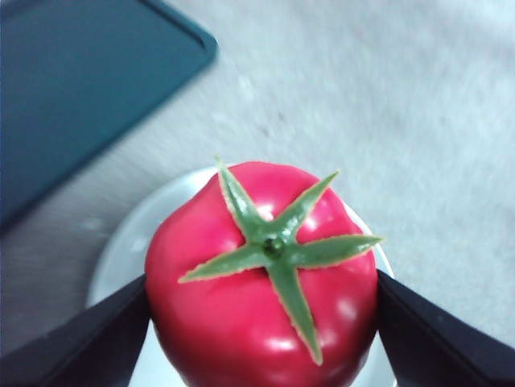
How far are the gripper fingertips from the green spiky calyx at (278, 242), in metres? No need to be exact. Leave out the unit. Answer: 0.02
